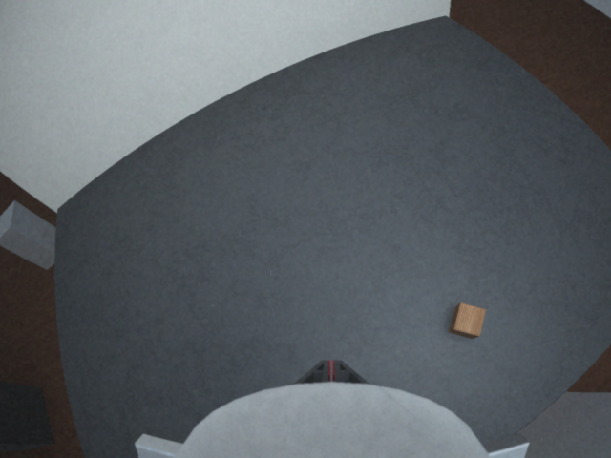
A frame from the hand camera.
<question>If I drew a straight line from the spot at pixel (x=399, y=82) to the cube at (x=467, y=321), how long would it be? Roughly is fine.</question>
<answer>0.43 m</answer>
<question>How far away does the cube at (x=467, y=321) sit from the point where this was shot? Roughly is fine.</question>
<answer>0.30 m</answer>
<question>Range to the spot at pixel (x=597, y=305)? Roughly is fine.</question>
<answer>0.28 m</answer>
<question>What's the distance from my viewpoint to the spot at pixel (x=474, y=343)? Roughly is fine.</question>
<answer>0.31 m</answer>
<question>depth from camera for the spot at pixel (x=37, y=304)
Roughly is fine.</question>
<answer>1.71 m</answer>
